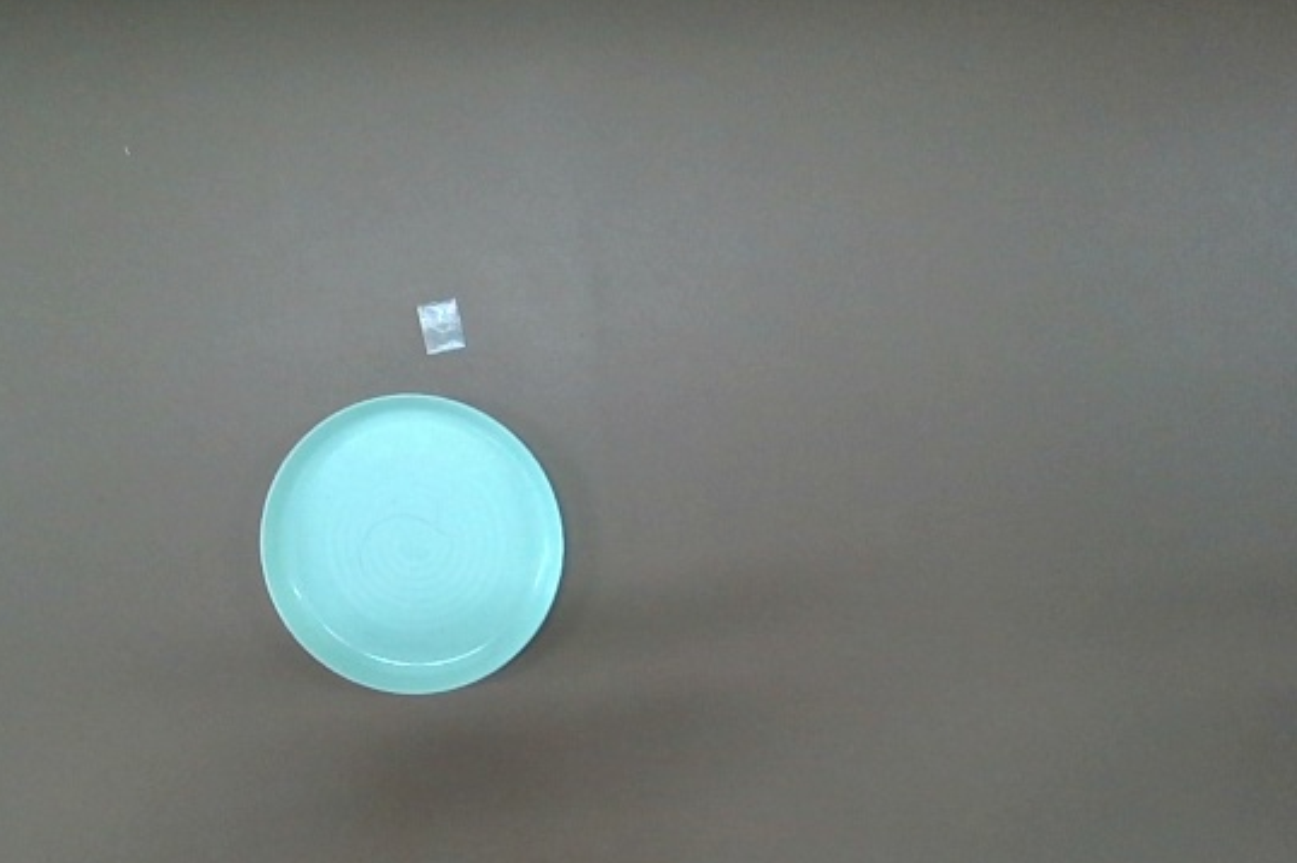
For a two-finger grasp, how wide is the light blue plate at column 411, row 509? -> Around 186 millimeters.
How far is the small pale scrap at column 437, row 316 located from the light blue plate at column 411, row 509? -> Around 119 millimeters.
